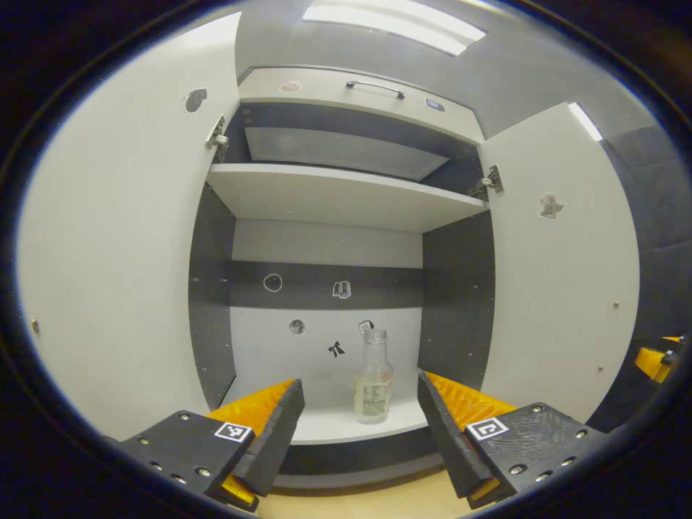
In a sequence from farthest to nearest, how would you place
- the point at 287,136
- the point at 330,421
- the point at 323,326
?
the point at 323,326 → the point at 287,136 → the point at 330,421

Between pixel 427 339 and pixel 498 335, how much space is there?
252 millimetres

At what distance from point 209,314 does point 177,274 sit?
0.566 feet

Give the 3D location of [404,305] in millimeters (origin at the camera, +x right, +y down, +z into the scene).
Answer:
(155, 139, 590)

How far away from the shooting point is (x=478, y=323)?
0.39m

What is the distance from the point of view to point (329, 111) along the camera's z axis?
0.34 metres

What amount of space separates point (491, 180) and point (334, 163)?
0.38 meters

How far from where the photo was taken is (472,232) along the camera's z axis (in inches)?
16.78

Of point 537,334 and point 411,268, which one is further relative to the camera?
point 411,268

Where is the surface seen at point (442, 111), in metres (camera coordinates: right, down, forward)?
(0.205, -0.365, 0.366)

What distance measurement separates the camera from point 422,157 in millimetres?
489

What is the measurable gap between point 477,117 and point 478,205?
288mm

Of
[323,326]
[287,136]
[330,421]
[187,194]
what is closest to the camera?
[187,194]

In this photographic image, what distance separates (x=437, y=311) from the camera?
530 mm

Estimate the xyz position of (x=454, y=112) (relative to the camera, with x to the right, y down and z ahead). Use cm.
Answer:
(24.0, -38.0, 37.5)

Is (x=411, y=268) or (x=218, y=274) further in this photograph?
(x=411, y=268)

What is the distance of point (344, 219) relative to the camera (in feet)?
1.72

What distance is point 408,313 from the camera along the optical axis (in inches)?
23.25

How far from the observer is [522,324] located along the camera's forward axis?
288 millimetres

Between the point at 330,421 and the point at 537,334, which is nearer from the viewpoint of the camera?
the point at 537,334

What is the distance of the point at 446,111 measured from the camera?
1.211 feet

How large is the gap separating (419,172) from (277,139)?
1.246 feet

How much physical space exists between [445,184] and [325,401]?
643 mm
